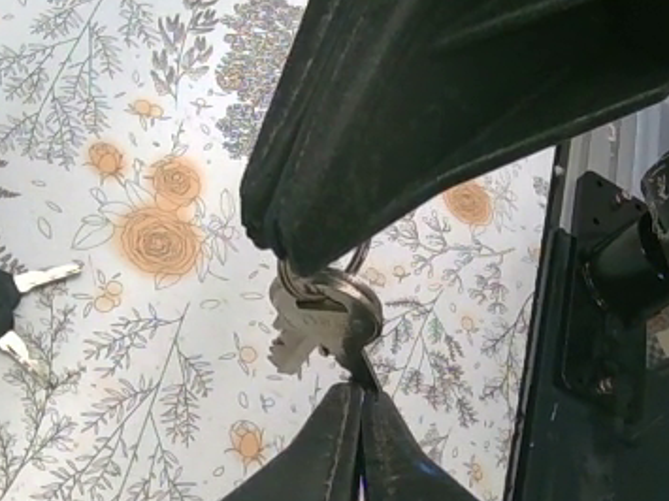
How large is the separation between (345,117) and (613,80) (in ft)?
0.188

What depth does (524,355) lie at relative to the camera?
0.472 m

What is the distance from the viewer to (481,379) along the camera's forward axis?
1.464 feet

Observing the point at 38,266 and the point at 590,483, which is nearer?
the point at 38,266

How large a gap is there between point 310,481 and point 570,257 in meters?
0.466

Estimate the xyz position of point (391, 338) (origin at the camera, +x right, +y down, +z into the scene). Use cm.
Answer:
(3.4, 5.2, 43.5)

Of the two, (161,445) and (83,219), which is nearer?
(161,445)

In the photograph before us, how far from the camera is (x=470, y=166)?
0.120 meters

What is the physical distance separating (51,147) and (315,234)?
336 mm

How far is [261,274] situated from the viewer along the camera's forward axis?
41.9 cm

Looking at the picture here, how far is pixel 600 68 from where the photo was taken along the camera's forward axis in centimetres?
13.1

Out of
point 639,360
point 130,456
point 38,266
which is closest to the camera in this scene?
point 130,456

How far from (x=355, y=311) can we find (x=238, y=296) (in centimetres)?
28.5

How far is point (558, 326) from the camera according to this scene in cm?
48.9

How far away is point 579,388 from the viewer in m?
0.469

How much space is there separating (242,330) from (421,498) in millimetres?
317

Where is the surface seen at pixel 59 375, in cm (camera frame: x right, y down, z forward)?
(-12.8, 5.9, 34.7)

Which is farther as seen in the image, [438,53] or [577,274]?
[577,274]

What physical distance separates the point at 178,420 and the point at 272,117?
10.98 inches

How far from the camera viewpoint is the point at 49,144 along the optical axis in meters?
0.405

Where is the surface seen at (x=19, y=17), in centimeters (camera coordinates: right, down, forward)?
(-17.8, -13.1, 43.7)

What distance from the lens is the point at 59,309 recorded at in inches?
14.27

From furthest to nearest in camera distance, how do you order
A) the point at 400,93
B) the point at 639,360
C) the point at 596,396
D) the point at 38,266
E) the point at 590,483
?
the point at 639,360 > the point at 596,396 > the point at 590,483 > the point at 38,266 > the point at 400,93
